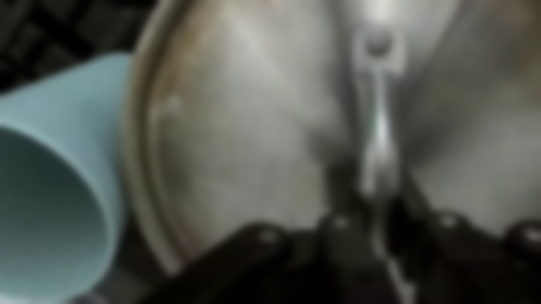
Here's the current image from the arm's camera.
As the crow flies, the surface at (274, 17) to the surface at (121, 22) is 15.5 cm.
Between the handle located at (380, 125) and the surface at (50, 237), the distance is 17.5 cm.
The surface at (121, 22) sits 29.6 cm from the camera.
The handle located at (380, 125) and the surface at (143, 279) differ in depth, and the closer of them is the handle located at (380, 125).
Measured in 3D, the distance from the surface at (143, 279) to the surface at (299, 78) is 25.1 cm.
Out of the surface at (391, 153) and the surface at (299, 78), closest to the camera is the surface at (391, 153).
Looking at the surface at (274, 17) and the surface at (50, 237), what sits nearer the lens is the surface at (274, 17).
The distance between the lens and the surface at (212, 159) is 18.4 cm.
